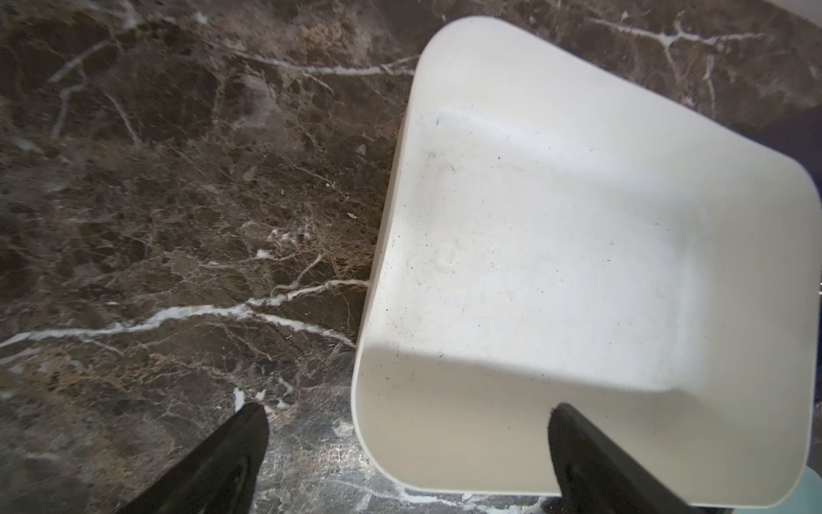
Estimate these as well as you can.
Q1. Euclidean distance, fingertips → the off-white plastic bin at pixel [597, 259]? Report lengths in mm. No need to be exact.
A1. 259

